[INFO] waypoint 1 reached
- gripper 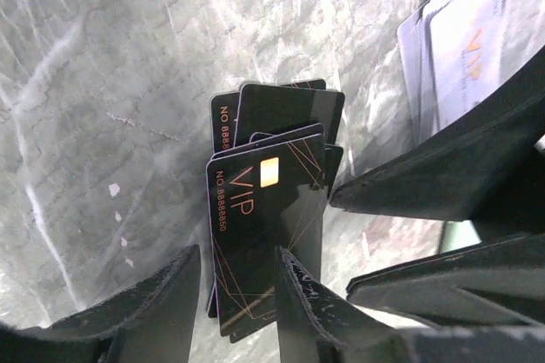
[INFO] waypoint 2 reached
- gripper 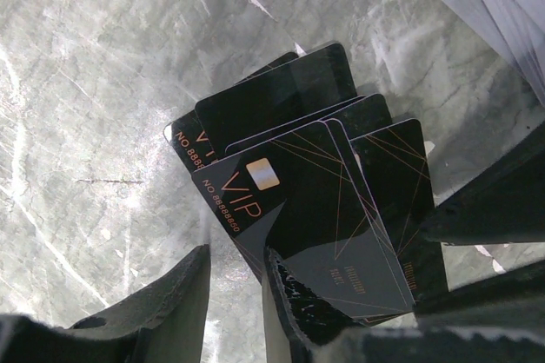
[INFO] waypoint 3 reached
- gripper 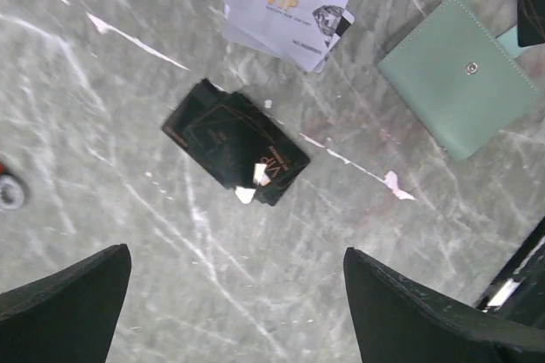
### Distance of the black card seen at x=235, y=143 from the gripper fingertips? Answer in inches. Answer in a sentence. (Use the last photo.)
The gap from the gripper tips to the black card seen at x=235, y=143 is around 7.7in.

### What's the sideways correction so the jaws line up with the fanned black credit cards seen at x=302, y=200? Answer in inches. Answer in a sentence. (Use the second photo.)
The side offset from the fingertips to the fanned black credit cards seen at x=302, y=200 works out to 1.0in right.

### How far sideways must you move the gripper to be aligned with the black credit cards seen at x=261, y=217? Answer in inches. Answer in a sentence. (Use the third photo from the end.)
The left/right gap between the gripper fingers and the black credit cards seen at x=261, y=217 measures 0.4in right.

